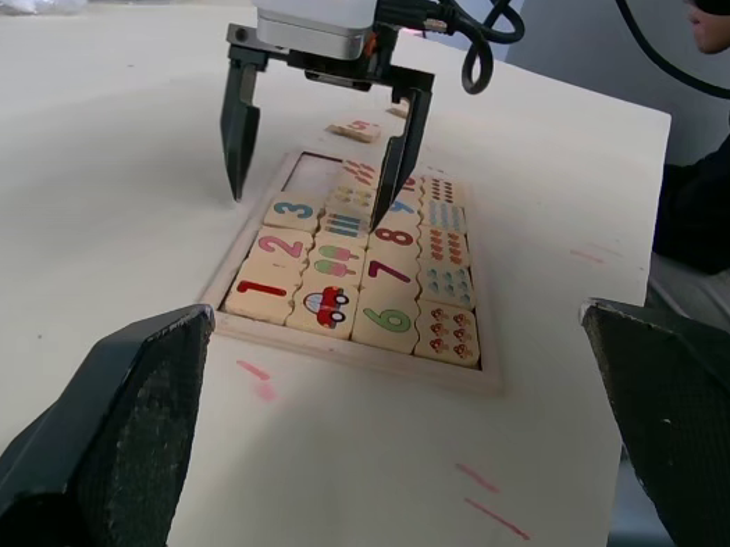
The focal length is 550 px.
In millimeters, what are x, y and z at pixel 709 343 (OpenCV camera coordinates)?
(47, 10, 76)

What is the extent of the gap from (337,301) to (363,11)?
11.9cm

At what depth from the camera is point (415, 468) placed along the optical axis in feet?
0.612

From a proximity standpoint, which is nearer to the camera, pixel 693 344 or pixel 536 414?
pixel 693 344

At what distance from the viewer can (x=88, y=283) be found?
22.2 cm

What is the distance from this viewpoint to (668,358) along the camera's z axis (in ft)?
0.261

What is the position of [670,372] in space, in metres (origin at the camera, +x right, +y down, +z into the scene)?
(0.043, 0.014, 0.079)

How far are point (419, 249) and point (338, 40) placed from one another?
5.05 inches

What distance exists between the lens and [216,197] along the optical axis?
0.299 m

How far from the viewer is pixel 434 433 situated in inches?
7.89

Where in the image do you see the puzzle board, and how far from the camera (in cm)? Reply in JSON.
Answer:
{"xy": [351, 296], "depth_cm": 25.1}

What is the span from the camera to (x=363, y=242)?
0.292 m

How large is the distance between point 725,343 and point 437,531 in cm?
12.0

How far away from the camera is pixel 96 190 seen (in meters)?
0.279

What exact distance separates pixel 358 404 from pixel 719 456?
0.476 ft

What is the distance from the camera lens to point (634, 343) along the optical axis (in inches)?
3.47

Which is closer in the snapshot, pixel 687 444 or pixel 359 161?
pixel 687 444

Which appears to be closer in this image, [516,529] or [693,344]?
[693,344]
